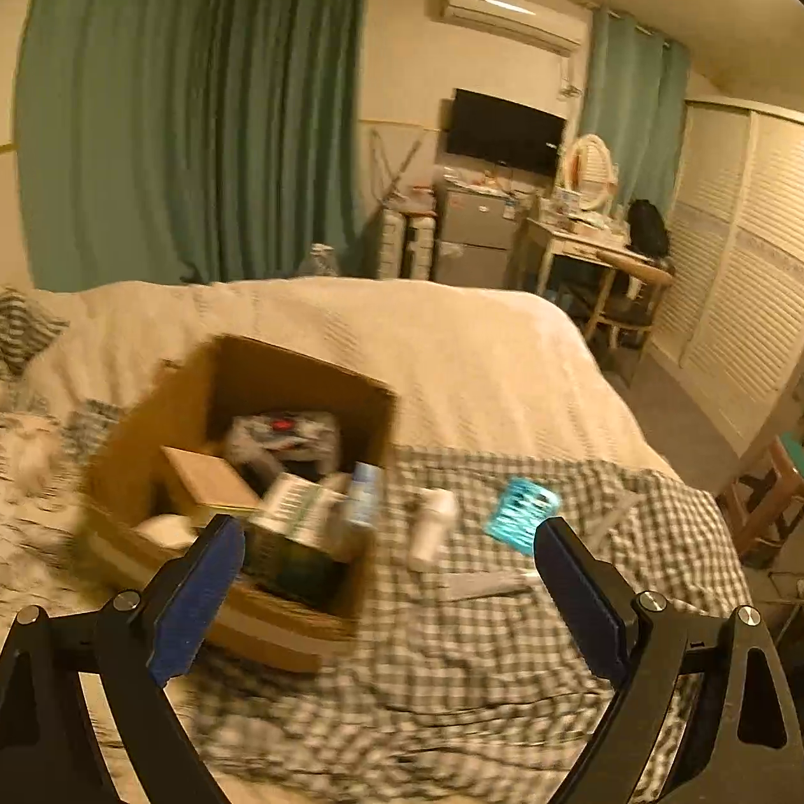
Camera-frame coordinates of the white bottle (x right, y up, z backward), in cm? 4.8, -12.9, -41.3
